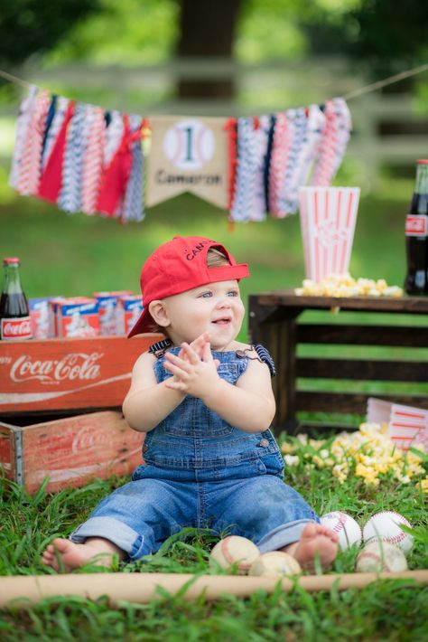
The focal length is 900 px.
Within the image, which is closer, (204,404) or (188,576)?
(188,576)

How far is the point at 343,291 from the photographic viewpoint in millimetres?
3717

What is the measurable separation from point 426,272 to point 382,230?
276 inches

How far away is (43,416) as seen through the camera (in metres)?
3.68

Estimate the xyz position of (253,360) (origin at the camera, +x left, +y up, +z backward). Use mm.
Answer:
(-128, -128, -2941)

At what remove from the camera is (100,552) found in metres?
2.59

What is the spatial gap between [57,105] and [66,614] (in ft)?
9.43

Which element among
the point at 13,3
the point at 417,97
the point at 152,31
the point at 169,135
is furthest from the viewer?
the point at 152,31

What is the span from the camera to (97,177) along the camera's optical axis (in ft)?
14.9

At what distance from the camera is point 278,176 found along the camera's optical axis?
4.48 m

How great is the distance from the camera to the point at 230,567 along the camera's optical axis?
2523 mm

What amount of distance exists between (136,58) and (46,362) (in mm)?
20698

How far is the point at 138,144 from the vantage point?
15.2 ft

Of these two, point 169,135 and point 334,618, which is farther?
point 169,135

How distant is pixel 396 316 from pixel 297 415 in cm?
223

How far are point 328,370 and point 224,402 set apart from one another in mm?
1814

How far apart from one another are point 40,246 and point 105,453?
6501 millimetres

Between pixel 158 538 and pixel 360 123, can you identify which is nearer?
pixel 158 538

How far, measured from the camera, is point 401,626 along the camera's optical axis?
2244mm

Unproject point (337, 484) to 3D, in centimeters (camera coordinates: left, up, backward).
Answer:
(-47, -62, -342)

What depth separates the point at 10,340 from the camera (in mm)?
3467

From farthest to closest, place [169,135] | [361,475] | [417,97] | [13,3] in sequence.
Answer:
1. [417,97]
2. [13,3]
3. [169,135]
4. [361,475]

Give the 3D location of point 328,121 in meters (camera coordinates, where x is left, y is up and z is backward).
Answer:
(-0.58, 1.01, -4.55)
